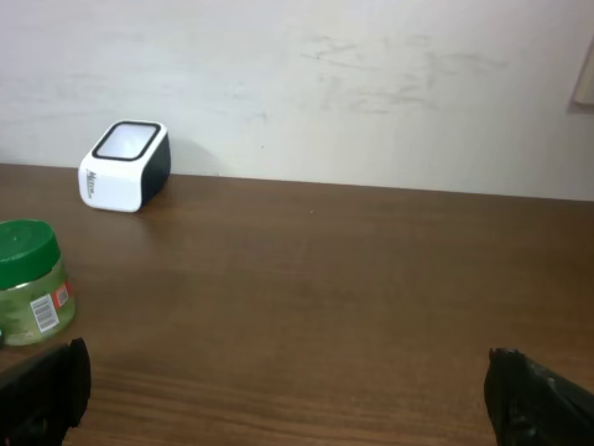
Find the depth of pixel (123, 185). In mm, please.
501 millimetres
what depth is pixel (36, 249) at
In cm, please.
29.0 centimetres
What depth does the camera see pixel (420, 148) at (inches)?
23.6 inches
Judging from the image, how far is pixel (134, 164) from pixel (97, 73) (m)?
0.184 metres
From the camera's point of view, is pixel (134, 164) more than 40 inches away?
no
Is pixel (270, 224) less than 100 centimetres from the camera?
yes
